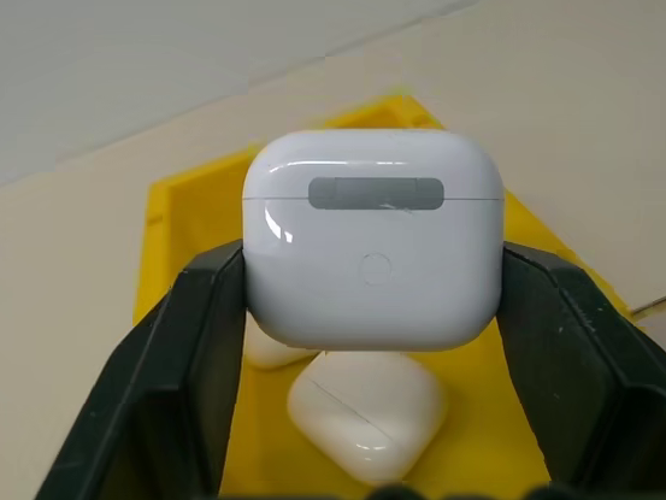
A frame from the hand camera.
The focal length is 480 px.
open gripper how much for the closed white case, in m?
Around 0.048 meters, I'd say.
